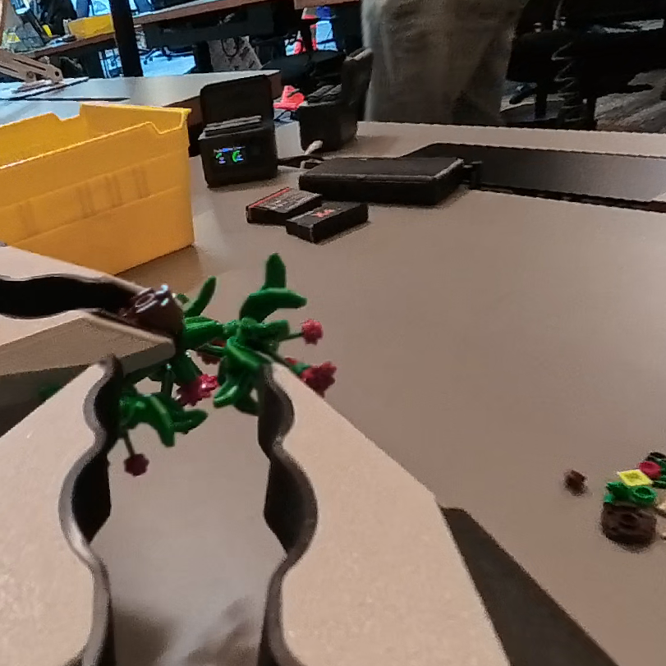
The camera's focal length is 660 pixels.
Q: Is it more than 0.3 m from the camera to pixel 254,316? Yes or no?
A: no
Q: Distance of pixel 403,328 from the lens in m?
A: 0.391
Q: How much distance separates the camera from pixel 118,636 in m?
A: 0.205
